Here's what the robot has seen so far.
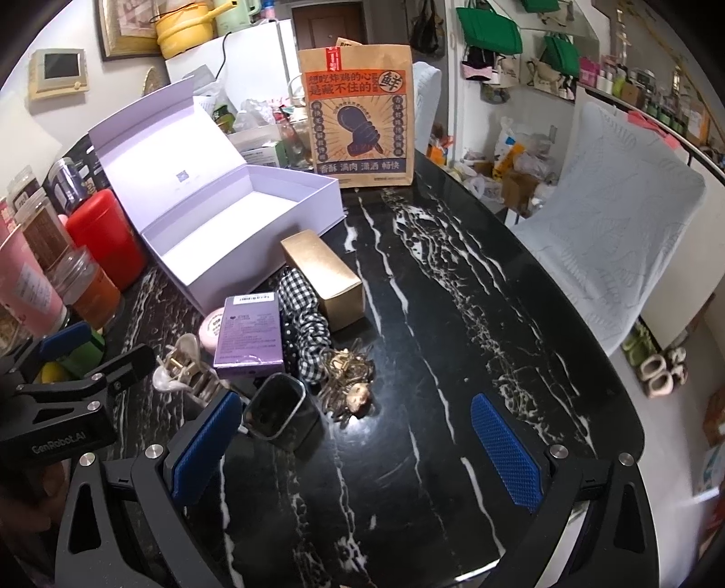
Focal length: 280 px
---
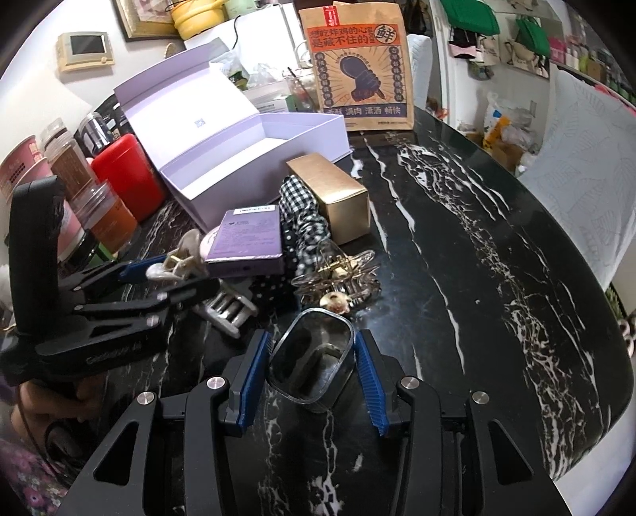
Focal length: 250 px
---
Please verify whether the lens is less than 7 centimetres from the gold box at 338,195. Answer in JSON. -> {"estimate": false}
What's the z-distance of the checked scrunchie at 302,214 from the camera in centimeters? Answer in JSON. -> {"estimate_cm": 17.6}
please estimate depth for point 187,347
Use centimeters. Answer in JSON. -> {"estimate_cm": 17.5}
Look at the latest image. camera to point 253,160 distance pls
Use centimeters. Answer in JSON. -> {"estimate_cm": 23.1}
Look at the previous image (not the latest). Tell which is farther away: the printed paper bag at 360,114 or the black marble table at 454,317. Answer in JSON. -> {"estimate": "printed paper bag"}
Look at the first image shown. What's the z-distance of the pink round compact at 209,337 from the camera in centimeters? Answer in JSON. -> {"estimate_cm": 23.0}
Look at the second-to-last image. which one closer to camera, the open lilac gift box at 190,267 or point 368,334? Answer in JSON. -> {"estimate": "point 368,334"}
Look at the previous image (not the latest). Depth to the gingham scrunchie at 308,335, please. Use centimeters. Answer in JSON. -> {"estimate_cm": 20.5}
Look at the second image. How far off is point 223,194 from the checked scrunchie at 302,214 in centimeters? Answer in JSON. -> {"estimate_cm": 10.4}
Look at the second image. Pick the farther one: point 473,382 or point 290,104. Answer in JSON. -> {"estimate": "point 290,104"}
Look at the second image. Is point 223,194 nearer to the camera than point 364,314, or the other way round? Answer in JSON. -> {"estimate": "point 364,314"}
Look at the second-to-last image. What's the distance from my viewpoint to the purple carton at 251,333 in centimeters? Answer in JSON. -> {"estimate_cm": 20.4}
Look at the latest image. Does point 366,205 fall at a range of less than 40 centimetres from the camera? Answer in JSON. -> {"estimate": true}
